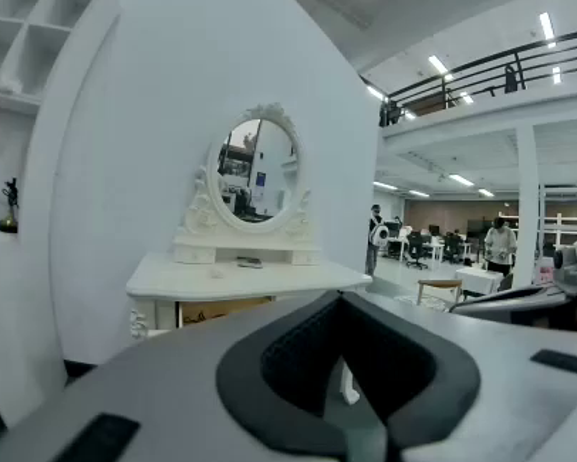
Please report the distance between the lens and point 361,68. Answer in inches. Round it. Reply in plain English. Relative to the camera, point 361,68 sits at a depth of 155 in.
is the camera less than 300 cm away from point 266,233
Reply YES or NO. YES.
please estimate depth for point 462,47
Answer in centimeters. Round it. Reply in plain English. In camera coordinates, point 462,47 has a depth of 245 cm.
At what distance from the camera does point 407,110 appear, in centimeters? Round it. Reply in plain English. Looking through the camera, point 407,110 is about 319 cm away.
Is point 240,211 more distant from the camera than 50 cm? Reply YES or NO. YES.
